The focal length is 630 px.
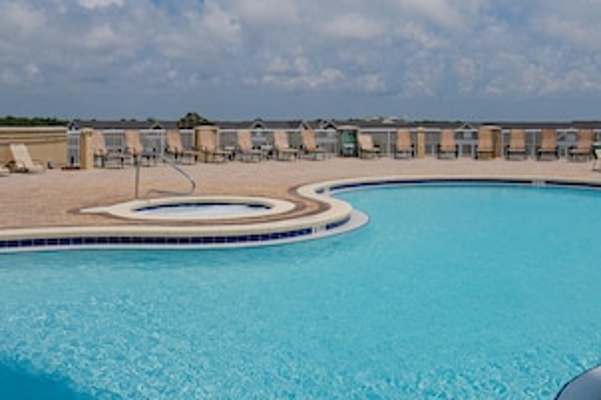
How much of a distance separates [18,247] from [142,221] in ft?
5.04

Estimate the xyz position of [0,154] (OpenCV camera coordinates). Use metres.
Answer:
(-7.03, -1.14, 15.20)

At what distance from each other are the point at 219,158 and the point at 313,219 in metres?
10.3

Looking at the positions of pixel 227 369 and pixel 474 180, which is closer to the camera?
pixel 227 369

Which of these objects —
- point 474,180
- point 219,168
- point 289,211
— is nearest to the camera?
point 289,211

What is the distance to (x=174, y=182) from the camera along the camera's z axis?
13498 millimetres

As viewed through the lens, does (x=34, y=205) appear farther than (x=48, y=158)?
No

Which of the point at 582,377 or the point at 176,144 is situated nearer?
the point at 582,377

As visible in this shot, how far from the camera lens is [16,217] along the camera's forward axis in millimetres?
8782

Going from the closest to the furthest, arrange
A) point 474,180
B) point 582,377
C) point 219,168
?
point 582,377 < point 474,180 < point 219,168

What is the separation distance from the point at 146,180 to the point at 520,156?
38.1ft

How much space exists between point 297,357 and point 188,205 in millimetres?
6338

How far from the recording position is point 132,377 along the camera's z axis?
4541 millimetres

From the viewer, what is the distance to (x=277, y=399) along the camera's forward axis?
4.15 metres

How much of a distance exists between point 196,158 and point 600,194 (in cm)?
1070

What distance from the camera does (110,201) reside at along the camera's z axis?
10458 millimetres

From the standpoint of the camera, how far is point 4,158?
15288 millimetres

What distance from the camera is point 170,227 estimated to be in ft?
27.1

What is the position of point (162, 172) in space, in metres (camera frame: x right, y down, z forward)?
(-3.37, -0.73, 15.67)

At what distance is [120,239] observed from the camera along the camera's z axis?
318 inches

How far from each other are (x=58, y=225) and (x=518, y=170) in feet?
38.9

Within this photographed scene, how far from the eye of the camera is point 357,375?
4.46 m

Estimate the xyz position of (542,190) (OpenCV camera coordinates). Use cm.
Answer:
(528, -24, 1354)
